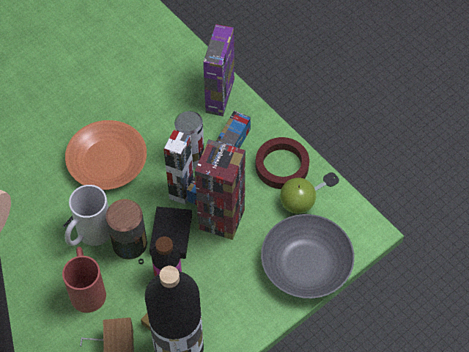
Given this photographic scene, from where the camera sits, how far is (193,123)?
194.7cm

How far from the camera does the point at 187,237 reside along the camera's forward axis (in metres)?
1.948

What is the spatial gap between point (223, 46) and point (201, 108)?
0.598ft

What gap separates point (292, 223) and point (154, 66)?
476 millimetres

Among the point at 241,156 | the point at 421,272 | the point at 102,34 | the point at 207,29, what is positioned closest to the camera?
the point at 241,156

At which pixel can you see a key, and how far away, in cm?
(328, 180), 203.4 cm

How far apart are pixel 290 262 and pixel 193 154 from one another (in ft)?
0.917

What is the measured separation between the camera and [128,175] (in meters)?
2.029

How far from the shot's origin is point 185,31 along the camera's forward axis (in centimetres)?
222.7

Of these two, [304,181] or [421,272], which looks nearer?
[304,181]

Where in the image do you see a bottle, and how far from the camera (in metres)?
(174,312), 1.632 metres

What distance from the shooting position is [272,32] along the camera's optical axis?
3.373 meters

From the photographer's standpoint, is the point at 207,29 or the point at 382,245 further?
the point at 207,29

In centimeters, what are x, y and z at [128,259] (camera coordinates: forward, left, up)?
(194.7, 19.8, -15.6)

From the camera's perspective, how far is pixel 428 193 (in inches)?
120.81

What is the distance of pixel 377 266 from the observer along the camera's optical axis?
2948mm

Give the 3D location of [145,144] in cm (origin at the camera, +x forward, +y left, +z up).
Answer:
(205.6, 17.6, 6.3)

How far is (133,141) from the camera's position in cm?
206.9

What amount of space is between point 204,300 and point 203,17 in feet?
5.489
